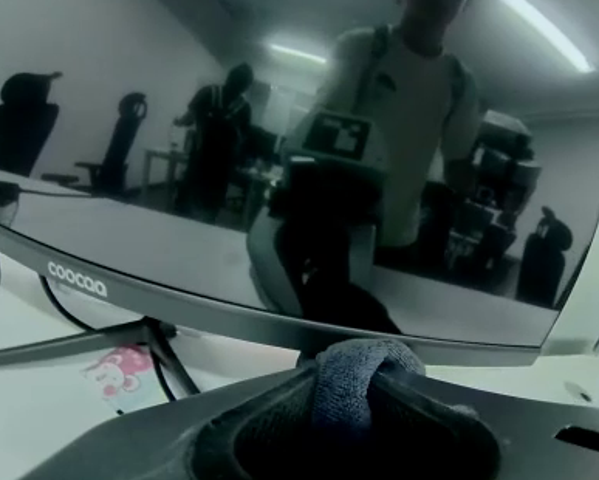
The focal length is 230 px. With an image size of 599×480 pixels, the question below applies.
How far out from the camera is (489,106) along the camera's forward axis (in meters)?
0.082

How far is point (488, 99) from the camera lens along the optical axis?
0.266 feet

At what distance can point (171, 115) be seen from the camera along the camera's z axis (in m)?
0.088

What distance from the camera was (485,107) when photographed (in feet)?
0.271

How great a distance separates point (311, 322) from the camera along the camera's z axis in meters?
0.106

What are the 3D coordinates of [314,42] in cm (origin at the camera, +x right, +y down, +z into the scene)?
(0.4, -7.9, 7.9)

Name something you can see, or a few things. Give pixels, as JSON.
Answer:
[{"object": "curved black monitor", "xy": [219, 90]}, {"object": "soft dark blue-grey terry cloth", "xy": [366, 366]}]

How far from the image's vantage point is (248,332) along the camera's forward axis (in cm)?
10.8

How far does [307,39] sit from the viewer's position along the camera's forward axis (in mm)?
78

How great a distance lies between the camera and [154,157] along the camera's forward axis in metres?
0.093
